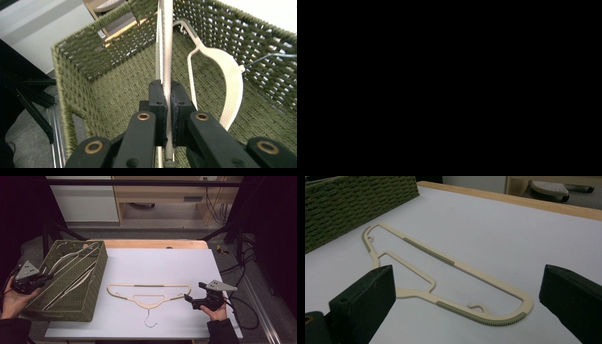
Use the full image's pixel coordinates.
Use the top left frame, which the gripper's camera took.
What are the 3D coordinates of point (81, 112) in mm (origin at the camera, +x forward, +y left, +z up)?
(222, 98, -42)

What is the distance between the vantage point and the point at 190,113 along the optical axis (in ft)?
0.261

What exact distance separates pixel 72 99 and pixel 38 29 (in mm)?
1240

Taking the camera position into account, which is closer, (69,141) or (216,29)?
(69,141)

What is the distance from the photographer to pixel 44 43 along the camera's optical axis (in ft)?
3.989

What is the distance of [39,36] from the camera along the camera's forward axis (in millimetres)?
1170

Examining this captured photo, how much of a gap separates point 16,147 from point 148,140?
1.503 meters

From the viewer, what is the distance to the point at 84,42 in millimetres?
298

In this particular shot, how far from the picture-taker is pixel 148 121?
0.226 feet

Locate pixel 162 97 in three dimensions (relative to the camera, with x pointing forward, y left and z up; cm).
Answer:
(8.6, -0.8, -0.8)

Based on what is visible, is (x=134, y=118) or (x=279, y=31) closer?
(x=134, y=118)

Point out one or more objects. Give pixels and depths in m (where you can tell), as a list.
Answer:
- hanger [168,42]
- basket [116,87]: 0.333 m

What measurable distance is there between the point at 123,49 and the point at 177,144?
0.296m

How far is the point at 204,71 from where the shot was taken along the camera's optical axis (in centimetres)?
28.8

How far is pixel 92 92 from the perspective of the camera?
340mm

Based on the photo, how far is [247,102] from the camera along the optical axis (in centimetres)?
23.7

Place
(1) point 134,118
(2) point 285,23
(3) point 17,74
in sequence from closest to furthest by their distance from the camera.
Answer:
(1) point 134,118 → (2) point 285,23 → (3) point 17,74

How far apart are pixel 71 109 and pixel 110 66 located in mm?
180
